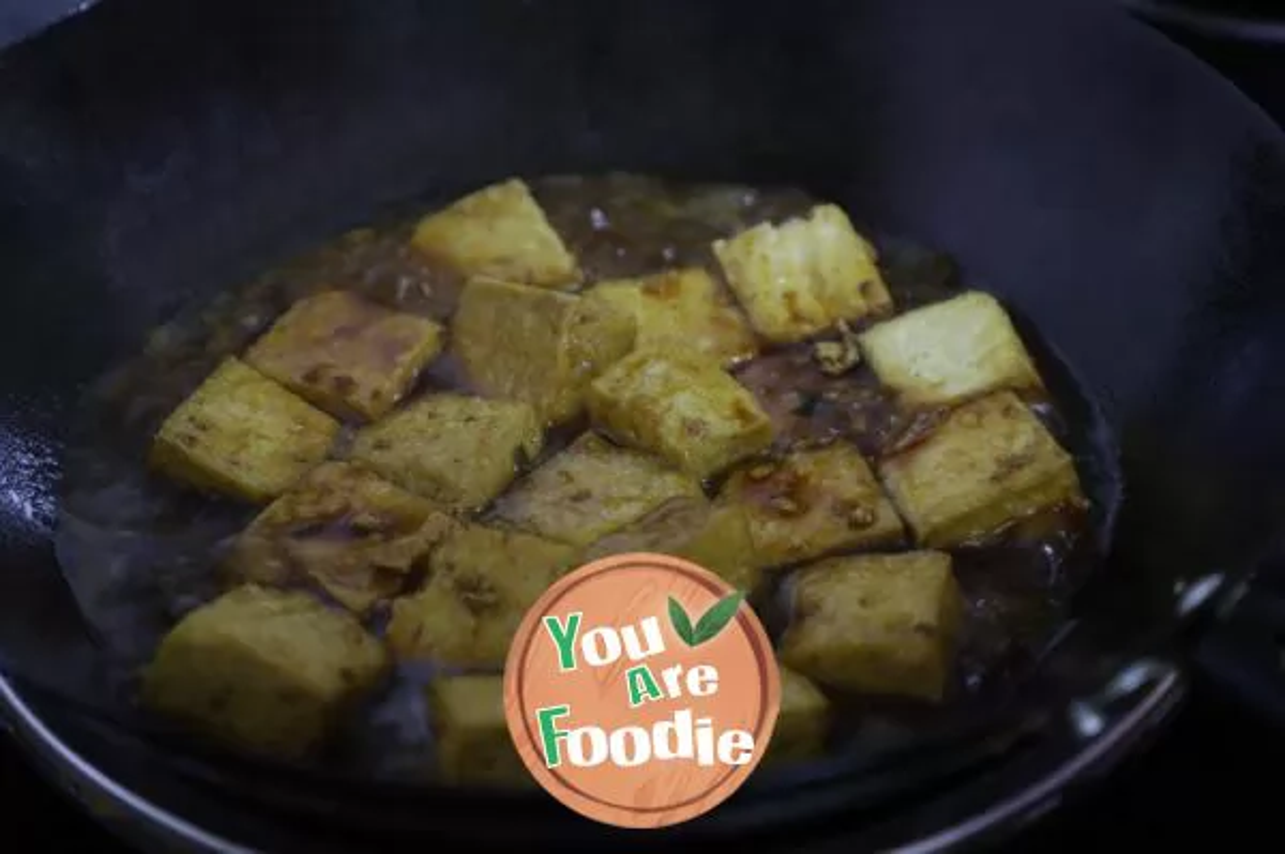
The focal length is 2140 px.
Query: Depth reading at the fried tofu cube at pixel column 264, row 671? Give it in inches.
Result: 13.8
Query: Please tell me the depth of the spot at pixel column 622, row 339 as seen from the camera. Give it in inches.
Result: 17.3
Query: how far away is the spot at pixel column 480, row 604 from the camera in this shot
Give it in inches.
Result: 14.2
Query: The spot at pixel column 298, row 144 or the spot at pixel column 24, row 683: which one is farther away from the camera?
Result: spot at pixel column 298, row 144
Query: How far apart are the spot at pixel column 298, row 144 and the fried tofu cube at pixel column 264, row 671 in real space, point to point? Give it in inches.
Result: 7.2
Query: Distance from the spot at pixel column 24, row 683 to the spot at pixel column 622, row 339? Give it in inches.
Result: 5.8
